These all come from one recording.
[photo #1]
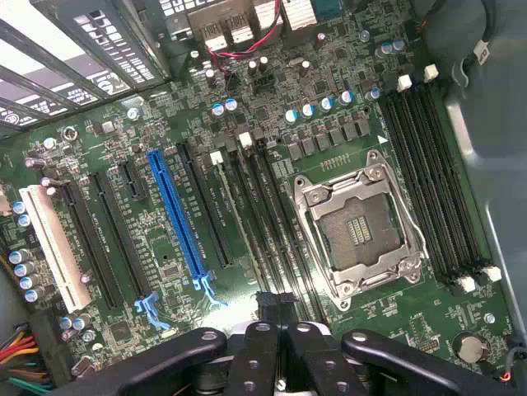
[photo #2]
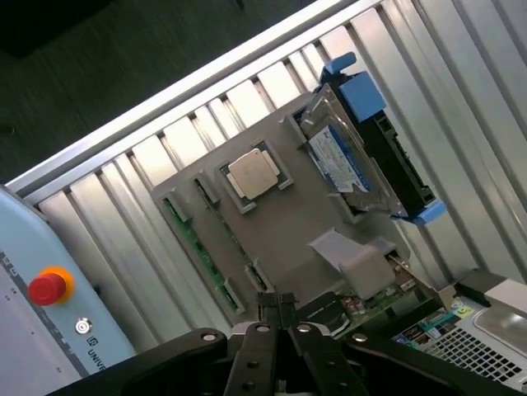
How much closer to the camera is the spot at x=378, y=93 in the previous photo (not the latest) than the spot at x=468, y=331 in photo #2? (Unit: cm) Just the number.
7.0
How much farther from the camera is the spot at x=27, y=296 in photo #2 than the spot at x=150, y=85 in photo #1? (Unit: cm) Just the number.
10.0
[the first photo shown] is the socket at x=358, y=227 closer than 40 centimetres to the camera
yes
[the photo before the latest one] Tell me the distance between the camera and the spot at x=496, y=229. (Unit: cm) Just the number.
23.4
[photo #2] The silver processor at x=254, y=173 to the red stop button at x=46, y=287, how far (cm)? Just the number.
22.4
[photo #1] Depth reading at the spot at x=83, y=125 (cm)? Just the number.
21.8
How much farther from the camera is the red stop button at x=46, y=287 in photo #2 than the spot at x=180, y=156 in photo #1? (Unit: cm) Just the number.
7.6
